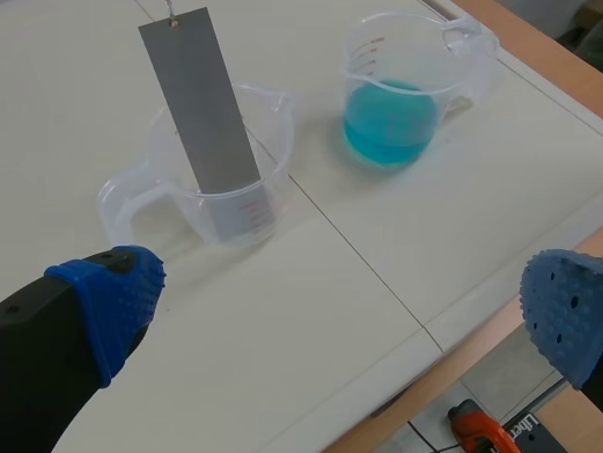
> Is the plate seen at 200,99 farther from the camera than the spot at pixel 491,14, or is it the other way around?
spot at pixel 491,14
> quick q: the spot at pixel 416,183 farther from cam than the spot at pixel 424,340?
yes
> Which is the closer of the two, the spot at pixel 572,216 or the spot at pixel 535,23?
spot at pixel 572,216
